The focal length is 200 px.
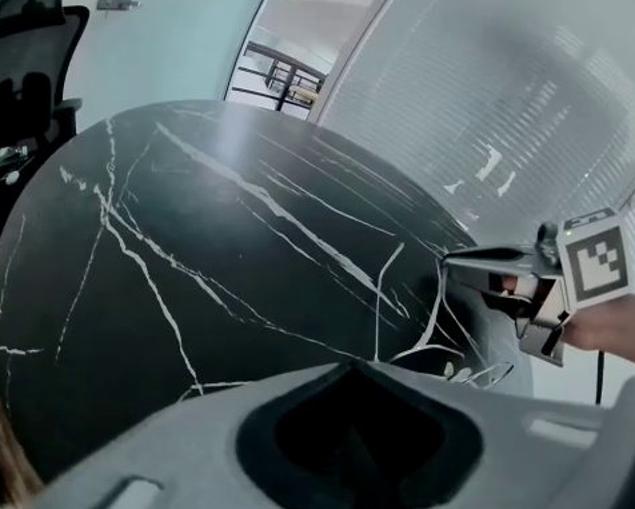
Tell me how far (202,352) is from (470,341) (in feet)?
0.76

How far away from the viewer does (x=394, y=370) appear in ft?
0.28

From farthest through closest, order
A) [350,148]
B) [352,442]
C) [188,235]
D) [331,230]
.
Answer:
[350,148]
[331,230]
[188,235]
[352,442]

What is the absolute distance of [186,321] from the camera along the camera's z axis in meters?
0.09

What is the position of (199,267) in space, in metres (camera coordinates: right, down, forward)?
(-0.069, 0.007, 0.113)

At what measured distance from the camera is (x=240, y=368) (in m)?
0.09

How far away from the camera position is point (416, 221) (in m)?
0.32

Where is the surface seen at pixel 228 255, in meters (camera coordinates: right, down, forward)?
(-0.057, 0.000, 0.128)

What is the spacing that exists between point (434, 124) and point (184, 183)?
0.67m

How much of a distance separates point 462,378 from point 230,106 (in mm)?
549

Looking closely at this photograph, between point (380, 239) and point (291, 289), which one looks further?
point (380, 239)

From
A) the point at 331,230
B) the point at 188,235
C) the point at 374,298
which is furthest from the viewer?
the point at 331,230

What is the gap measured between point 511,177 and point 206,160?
27.58 inches

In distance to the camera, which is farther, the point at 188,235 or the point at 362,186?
the point at 362,186

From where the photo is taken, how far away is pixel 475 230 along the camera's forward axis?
1.646 feet

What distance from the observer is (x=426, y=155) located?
0.54 metres

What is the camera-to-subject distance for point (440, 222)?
1.256ft

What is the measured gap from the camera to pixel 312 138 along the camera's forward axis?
39.7cm

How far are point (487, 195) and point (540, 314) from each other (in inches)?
19.85

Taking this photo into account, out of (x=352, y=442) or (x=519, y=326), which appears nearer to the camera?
(x=352, y=442)

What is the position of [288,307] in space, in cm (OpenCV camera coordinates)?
(-1.8, 3.1, 11.8)

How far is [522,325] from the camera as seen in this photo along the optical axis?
0.14m
